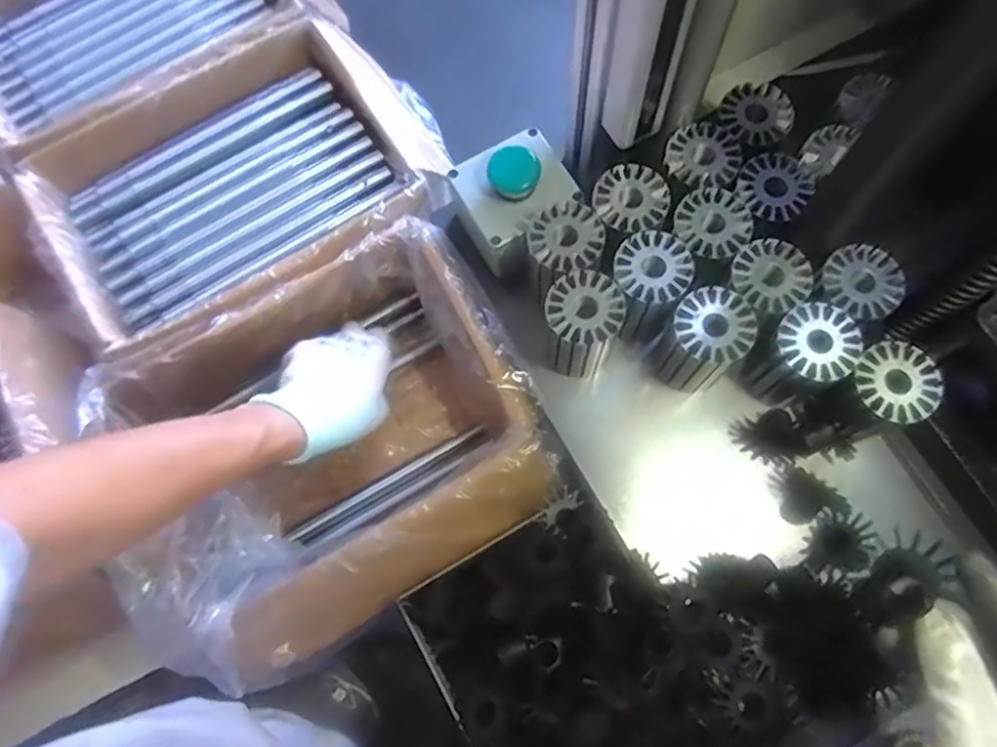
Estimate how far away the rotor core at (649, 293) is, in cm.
48.1
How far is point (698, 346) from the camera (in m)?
0.446
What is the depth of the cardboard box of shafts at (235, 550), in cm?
53.6
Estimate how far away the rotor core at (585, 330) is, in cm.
47.5
